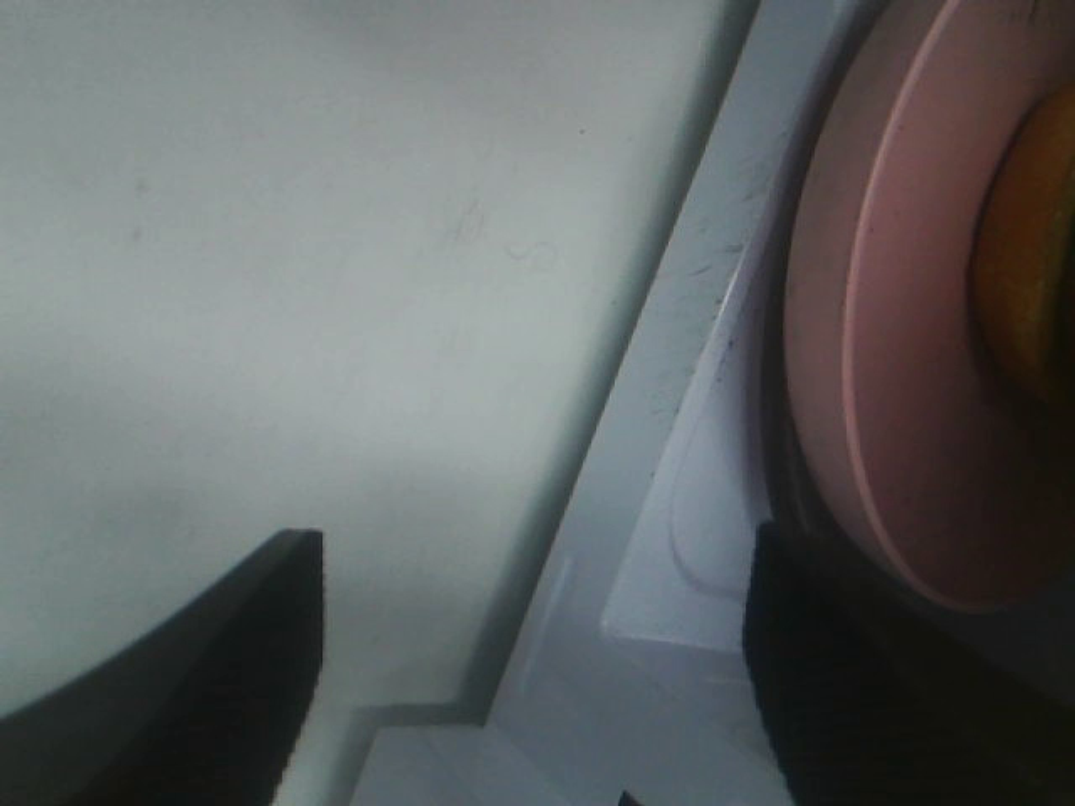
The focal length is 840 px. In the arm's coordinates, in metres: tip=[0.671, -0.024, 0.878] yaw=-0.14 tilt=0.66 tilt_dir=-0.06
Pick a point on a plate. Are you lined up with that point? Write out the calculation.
Plate: pixel (907, 336)
Going straight down, the gripper lands at: (260, 395)
Error right in the image ≈ 0.186 m
Error up in the image ≈ -0.003 m
Image right, in the arm's axes = (cos(yaw), sin(yaw)) = (cos(-0.14), sin(-0.14)) = (0.990, -0.140)
Image up, in the arm's axes = (-sin(yaw), cos(yaw)) = (0.140, 0.990)
Move = error right * image right + error up * image up = 0.186 * (0.990, -0.140) + (-0.003) * (0.140, 0.990) = (0.184, -0.029) m
Goal = tip + move = (0.671, -0.024) + (0.184, -0.029) = (0.855, -0.053) m
Length of the move = sqrt(0.184^2 + (-0.029)^2) = 0.186 m
Lined up (within 0.02 m)? 0.186 >= 0.02, so no
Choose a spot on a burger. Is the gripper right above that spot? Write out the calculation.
Burger: pixel (1028, 252)
Going straight down, the gripper lands at: (260, 395)
Error right in the image ≈ 0.215 m
Error up in the image ≈ 0.023 m
Image right, in the arm's axes = (cos(yaw), sin(yaw)) = (cos(-0.14), sin(-0.14)) = (0.990, -0.140)
Image up, in the arm's axes = (-sin(yaw), cos(yaw)) = (0.140, 0.990)
Move = error right * image right + error up * image up = 0.215 * (0.990, -0.140) + 0.023 * (0.140, 0.990) = (0.216, -0.007) m
Goal = tip + move = (0.671, -0.024) + (0.216, -0.007) = (0.887, -0.031) m
Length of the move = sqrt(0.216^2 + (-0.007)^2) = 0.216 m
Lined up (within 0.02 m)? 0.216 >= 0.02, so no
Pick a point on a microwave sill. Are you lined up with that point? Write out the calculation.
Microwave sill: pixel (672, 506)
Going straight down, the gripper lands at: (260, 395)
Error right in the image ≈ 0.093 m
Error up in the image ≈ -0.038 m
Image right, in the arm's axes = (cos(yaw), sin(yaw)) = (cos(-0.14), sin(-0.14)) = (0.990, -0.140)
Image up, in the arm's axes = (-sin(yaw), cos(yaw)) = (0.140, 0.990)
Move = error right * image right + error up * image up = 0.093 * (0.990, -0.140) + (-0.038) * (0.140, 0.990) = (0.087, -0.051) m
Goal = tip + move = (0.671, -0.024) + (0.087, -0.051) = (0.758, -0.075) m
Length of the move = sqrt(0.087^2 + (-0.051)^2) = 0.101 m
Lined up (within 0.02 m)? 0.101 >= 0.02, so no
